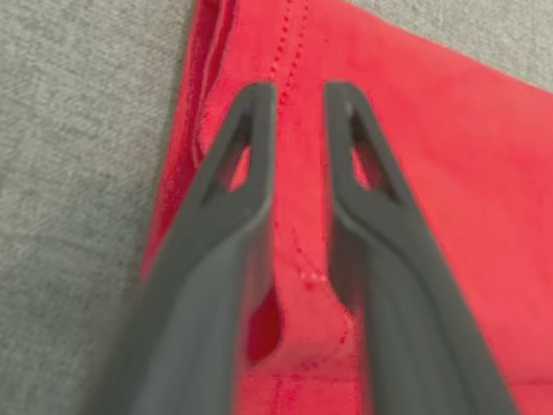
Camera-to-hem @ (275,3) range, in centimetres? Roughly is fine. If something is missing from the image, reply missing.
14 centimetres or so.
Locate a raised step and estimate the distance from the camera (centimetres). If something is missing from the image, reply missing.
missing
